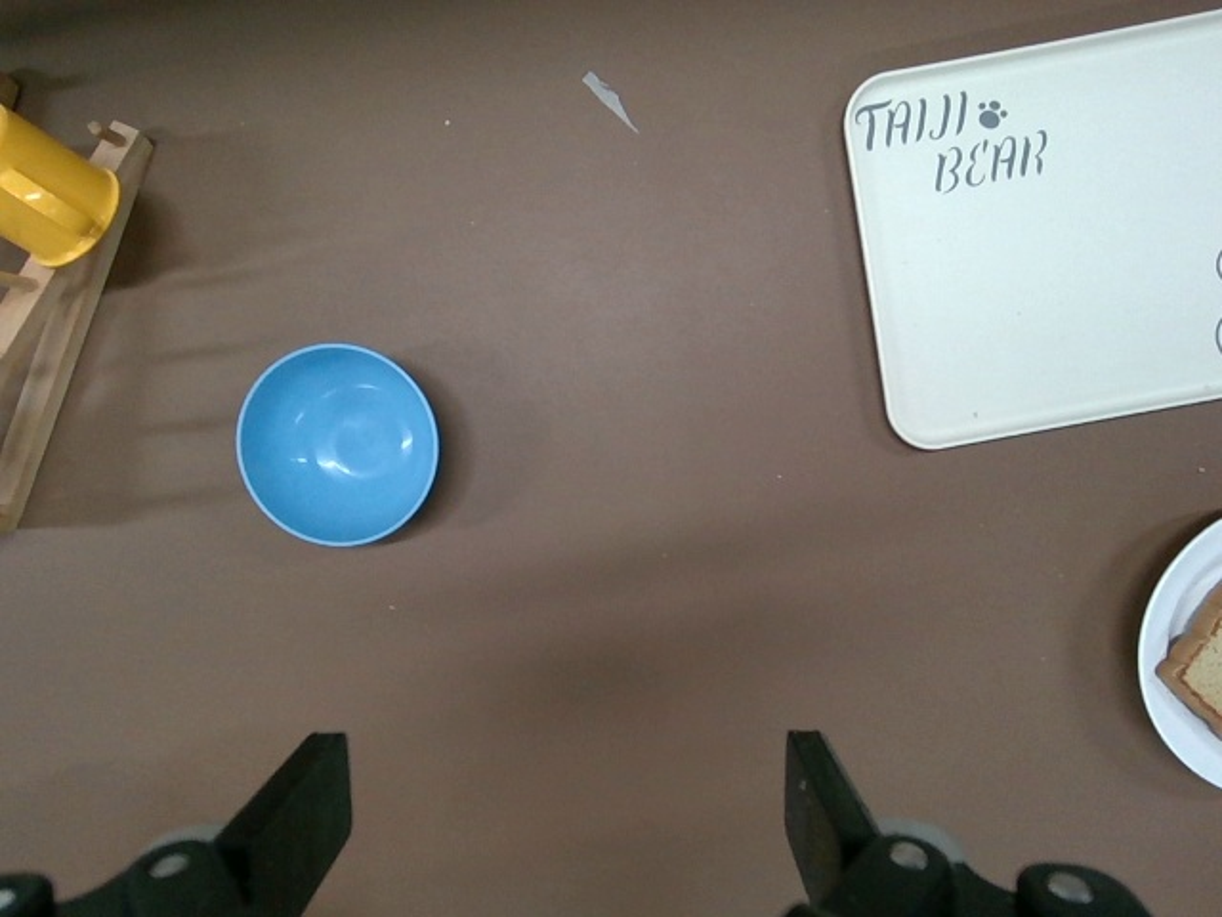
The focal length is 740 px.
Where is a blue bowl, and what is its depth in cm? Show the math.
Position in the image: (340, 446)
Opposite edges: (235, 445), (440, 445)
Apparent size = 440 − 235 = 205 px
Real size ≈ 13.2 cm
Distance from the camera = focal length × real size / apparent size = 740 × 13.2 / 205 = 47.6 cm
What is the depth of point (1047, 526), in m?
0.537
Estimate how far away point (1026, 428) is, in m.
0.531
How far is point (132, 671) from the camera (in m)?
0.549
